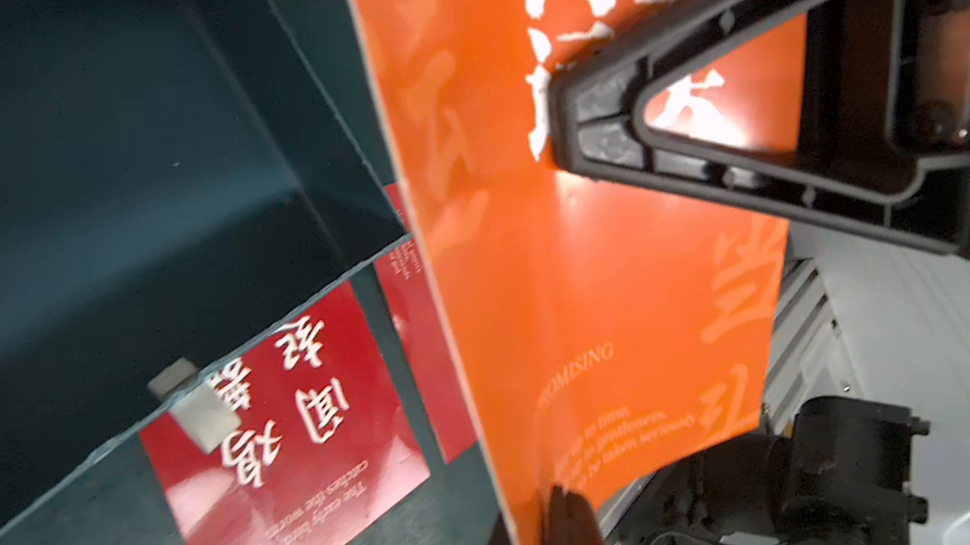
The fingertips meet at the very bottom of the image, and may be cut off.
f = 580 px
Input: I'm trying to aim at the open drawer at (3, 148) — tell me the sideways and up/down shift.
Output: left by 19.4 centimeters, then up by 1.2 centimeters
Input: How far should I advance the hand so its fingertips are level with the open drawer at (3, 148)?
Output: 12.8 centimeters
